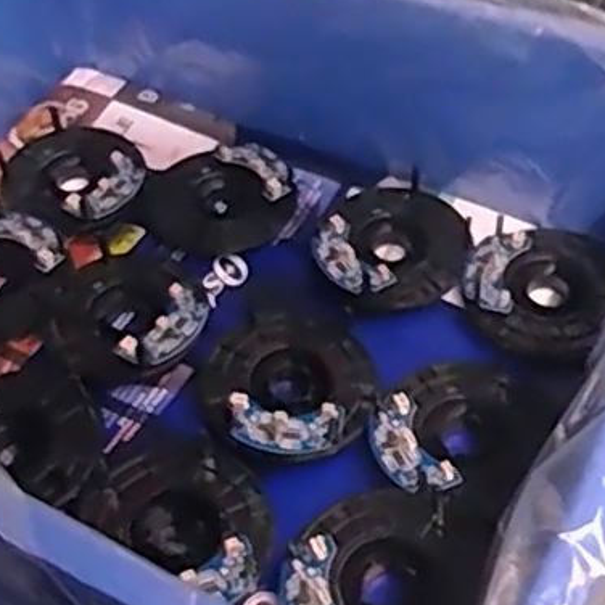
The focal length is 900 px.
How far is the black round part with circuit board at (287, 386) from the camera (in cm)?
52.2
